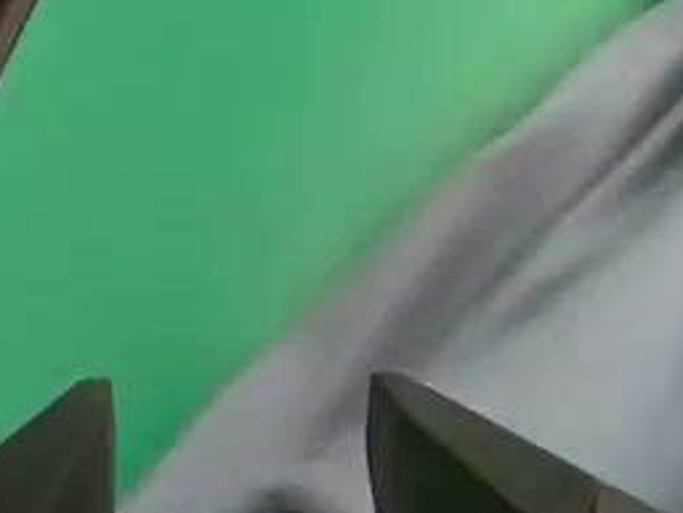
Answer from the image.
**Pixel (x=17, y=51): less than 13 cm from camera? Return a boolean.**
False

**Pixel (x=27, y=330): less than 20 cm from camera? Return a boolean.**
False

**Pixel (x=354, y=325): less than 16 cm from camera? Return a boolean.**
False

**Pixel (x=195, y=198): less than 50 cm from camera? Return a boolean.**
True

